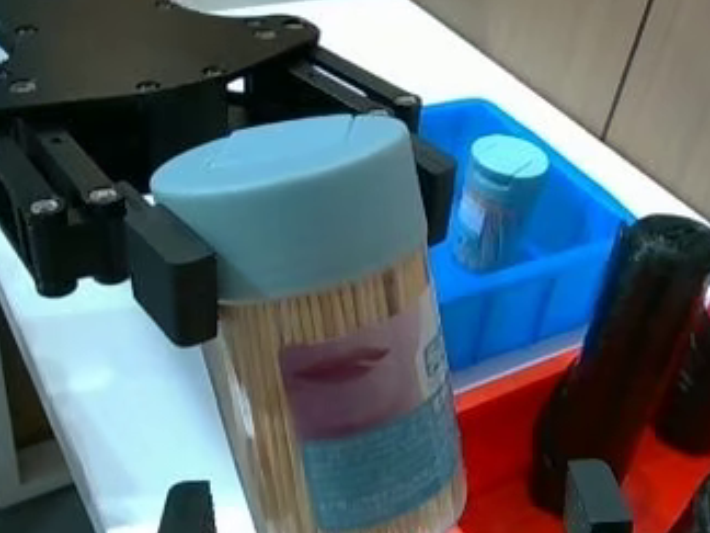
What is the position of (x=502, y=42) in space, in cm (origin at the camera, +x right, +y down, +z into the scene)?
(14.2, -21.5, 81.8)

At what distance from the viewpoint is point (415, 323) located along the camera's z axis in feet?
0.523

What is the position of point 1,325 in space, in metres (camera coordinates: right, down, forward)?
(-0.389, 0.064, 0.958)

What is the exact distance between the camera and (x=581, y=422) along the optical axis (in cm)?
39.6

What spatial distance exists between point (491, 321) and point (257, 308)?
347 mm

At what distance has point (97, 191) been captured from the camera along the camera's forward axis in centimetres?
15.5

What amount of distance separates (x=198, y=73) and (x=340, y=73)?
35 millimetres

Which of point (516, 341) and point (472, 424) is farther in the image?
point (516, 341)

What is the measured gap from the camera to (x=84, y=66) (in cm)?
18.6

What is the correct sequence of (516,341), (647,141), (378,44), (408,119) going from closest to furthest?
(408,119) < (516,341) < (647,141) < (378,44)

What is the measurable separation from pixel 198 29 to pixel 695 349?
337 millimetres

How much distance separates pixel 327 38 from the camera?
82.3 cm

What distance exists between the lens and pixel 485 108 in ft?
1.983

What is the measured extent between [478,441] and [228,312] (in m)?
0.281

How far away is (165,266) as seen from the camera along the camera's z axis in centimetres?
14.0

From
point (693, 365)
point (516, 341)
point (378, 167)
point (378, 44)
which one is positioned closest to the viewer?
point (378, 167)

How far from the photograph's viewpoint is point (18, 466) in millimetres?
1089

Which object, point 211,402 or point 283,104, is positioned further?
point 211,402

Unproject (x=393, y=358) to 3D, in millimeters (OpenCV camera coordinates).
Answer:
(7, 16, 157)

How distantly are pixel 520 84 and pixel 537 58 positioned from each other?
33 mm

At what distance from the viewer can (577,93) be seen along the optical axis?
29.70 inches

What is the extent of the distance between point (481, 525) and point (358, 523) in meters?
0.278

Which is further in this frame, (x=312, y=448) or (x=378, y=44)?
(x=378, y=44)
